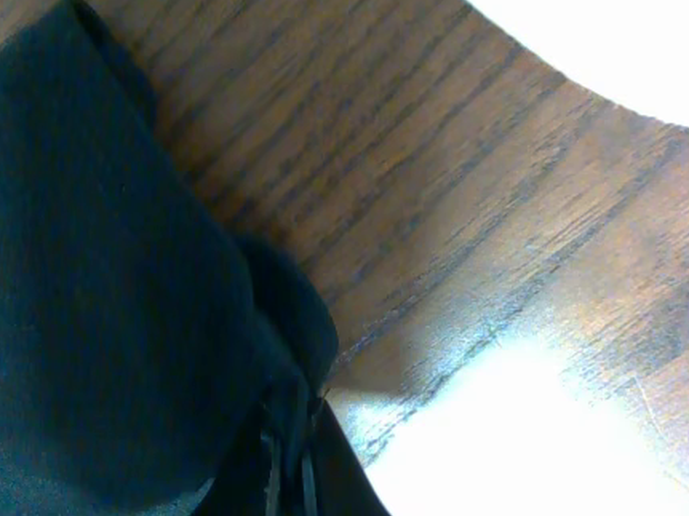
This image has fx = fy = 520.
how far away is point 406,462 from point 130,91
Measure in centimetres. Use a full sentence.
Measured in 3D, the distance from point 130,91 to point 406,462 is 8.3 cm.
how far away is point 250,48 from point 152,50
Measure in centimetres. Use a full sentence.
Measured in 3D, the distance from point 152,50 to point 250,48 is 1.6 cm.
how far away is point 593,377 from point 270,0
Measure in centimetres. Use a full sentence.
Measured in 3D, the distance from point 270,0 to point 593,377 is 8.5 cm.
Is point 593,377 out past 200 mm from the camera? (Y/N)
N
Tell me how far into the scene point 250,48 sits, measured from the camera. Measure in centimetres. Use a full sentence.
Measured from the camera, point 250,48 is 8.2 cm away.
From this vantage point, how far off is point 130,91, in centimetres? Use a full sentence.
Point 130,91 sits 8.2 cm from the camera.
